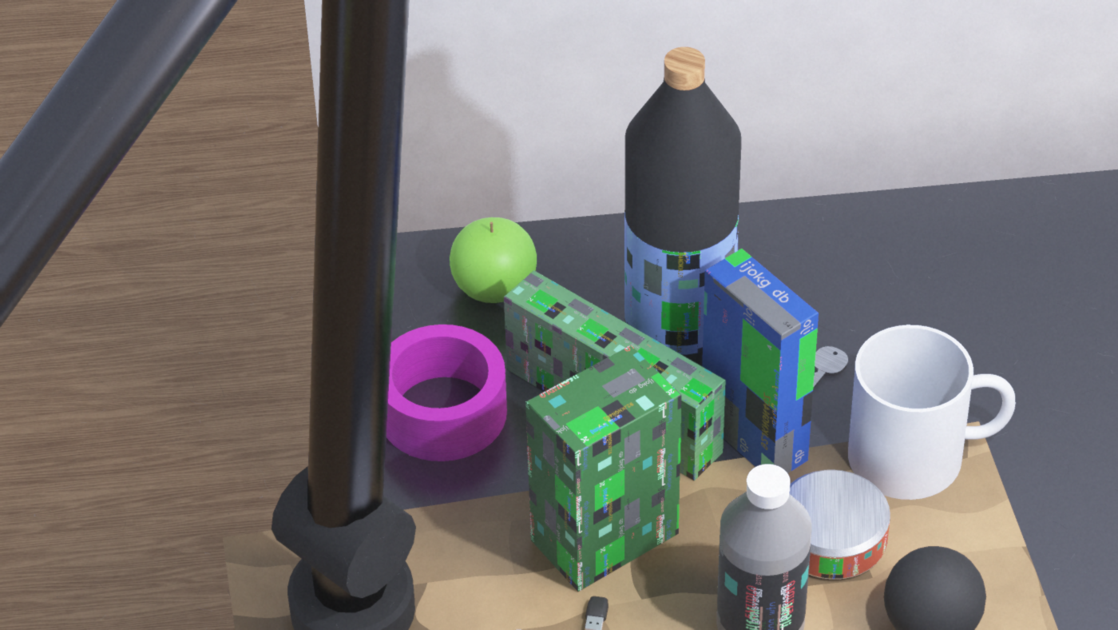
The point at (x=657, y=17) and the plug @ (x=596, y=612): distance, in metres? 0.6 m
The point at (x=103, y=37) and the point at (x=930, y=472): distance, in metres? 0.9 m
The point at (x=686, y=472) and the point at (x=148, y=249): distance, in metres? 1.2 m
The box @ (x=760, y=360) and the point at (x=810, y=421): distance, in metres? 0.1 m
The point at (x=338, y=15) and the can @ (x=842, y=522): distance, in metres? 0.6 m
Which is farther out, the box @ (x=760, y=360) or the point at (x=338, y=15)? the box @ (x=760, y=360)
Which lies at a shorter distance from the camera: the point at (x=148, y=249) or the point at (x=686, y=472)? the point at (x=686, y=472)
which one closer to camera, the point at (x=930, y=472) or the point at (x=657, y=17)? the point at (x=930, y=472)
